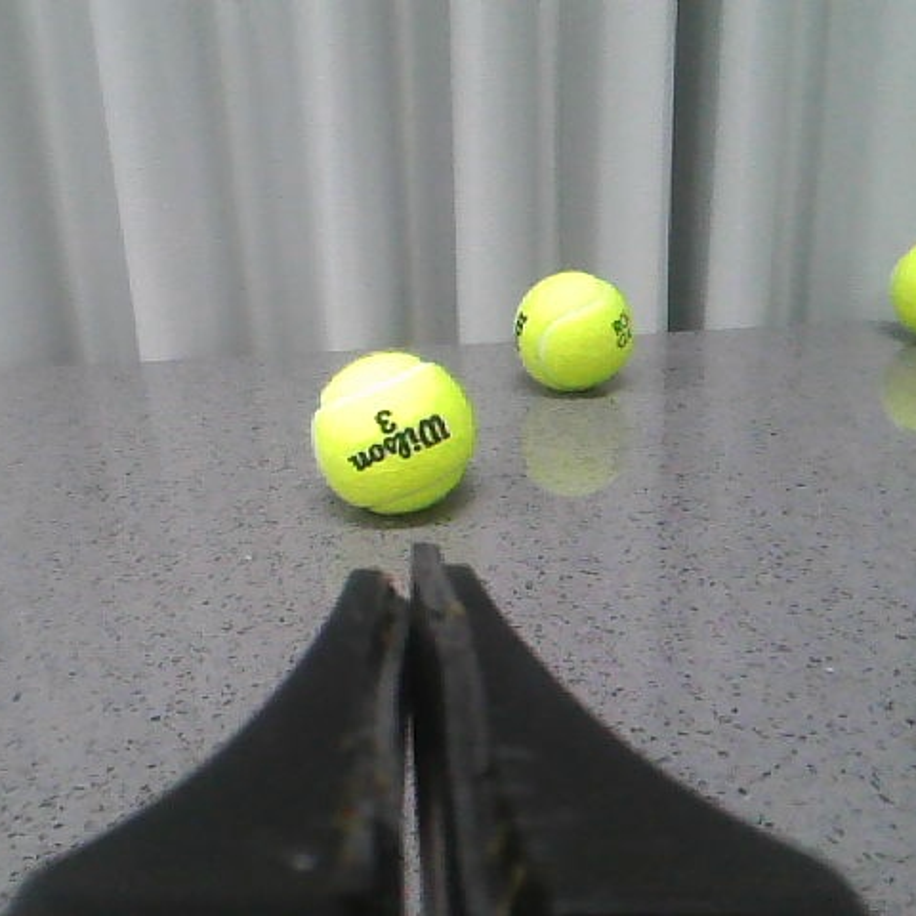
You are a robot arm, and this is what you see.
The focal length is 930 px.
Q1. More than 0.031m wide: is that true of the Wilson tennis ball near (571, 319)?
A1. yes

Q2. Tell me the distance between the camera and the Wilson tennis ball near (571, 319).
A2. approx. 0.510m

